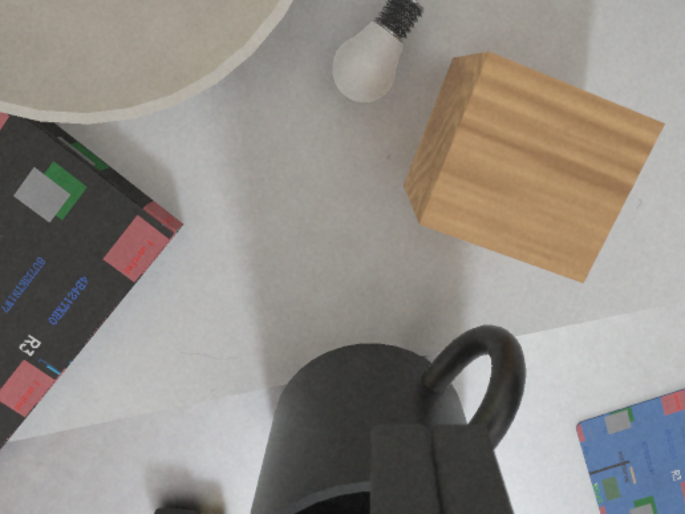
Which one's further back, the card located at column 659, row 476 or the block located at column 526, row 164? The card.
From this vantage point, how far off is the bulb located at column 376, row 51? Around 178 mm.
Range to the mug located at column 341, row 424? Around 176 mm.
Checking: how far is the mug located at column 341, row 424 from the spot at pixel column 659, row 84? Around 155 mm.
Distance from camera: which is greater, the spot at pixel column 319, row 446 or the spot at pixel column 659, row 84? The spot at pixel column 659, row 84.
